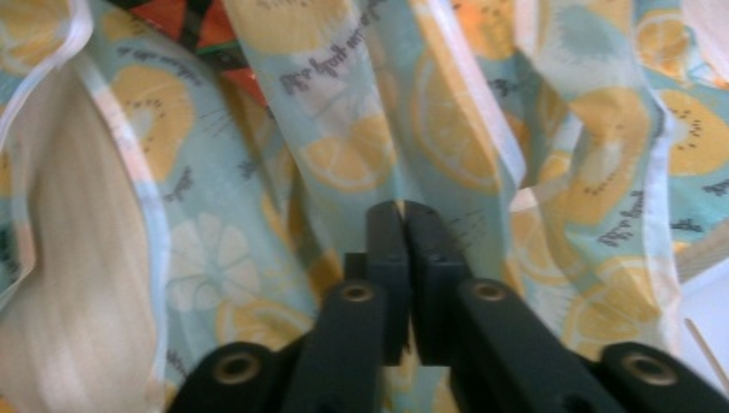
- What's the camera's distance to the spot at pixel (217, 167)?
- 4.7 in
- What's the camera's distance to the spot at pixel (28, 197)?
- 5.8 in
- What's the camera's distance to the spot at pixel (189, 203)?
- 4.6 in
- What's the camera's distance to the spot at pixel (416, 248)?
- 3.2 in
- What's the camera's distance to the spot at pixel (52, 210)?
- 5.8 in
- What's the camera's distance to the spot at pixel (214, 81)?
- 5.1 in
